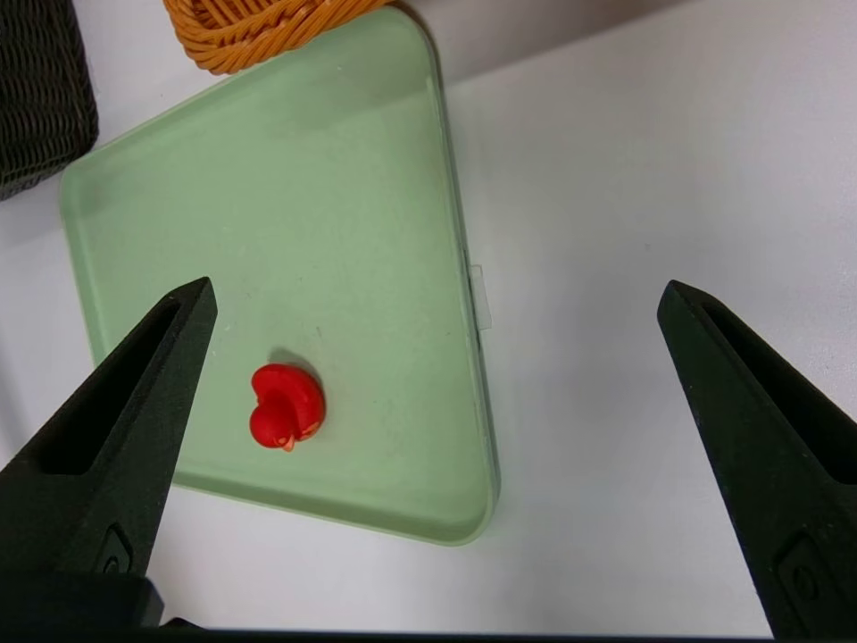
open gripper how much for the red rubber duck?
About 39mm, judging by the image.
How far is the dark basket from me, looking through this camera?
It's about 389mm away.
